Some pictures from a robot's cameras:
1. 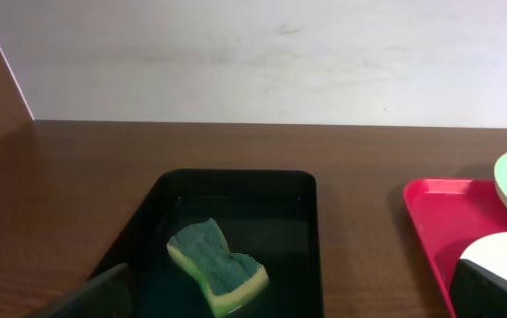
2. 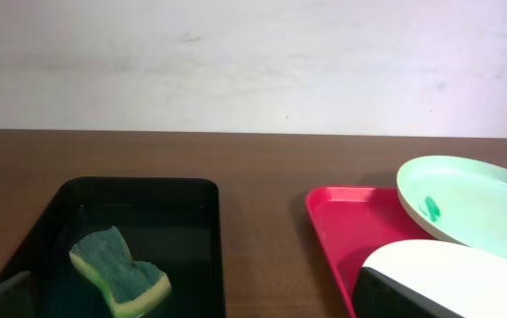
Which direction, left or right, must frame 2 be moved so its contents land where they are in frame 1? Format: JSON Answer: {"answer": "right"}
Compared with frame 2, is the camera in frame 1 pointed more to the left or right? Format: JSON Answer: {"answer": "left"}
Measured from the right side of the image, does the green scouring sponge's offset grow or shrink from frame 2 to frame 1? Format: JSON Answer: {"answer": "shrink"}
